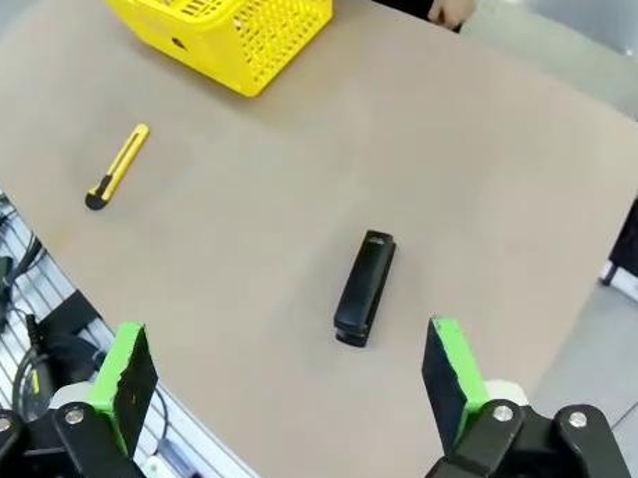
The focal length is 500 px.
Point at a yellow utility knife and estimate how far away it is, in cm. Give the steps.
Pixel: (118, 168)
Edge pixels: (89, 209), (149, 128)
Apparent size = √((149 − 89)² + (209 − 128)²) = 101 px
Real size ≈ 14.4 cm
Distance from the camera = focal length × real size / apparent size = 500 × 14.4 / 101 = 71.3 cm
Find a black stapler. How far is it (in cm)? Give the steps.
Pixel: (365, 286)
Edge pixels: (346, 282), (382, 294)
Apparent size = √((382 − 346)² + (294 − 282)²) = 38 px
Real size ≈ 3.8 cm
Distance from the camera = focal length × real size / apparent size = 500 × 3.8 / 38 = 50.0 cm
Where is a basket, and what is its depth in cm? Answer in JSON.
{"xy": [271, 28], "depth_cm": 62.4}
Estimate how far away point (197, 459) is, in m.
0.607
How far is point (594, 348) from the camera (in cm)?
119.4
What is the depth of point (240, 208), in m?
0.617
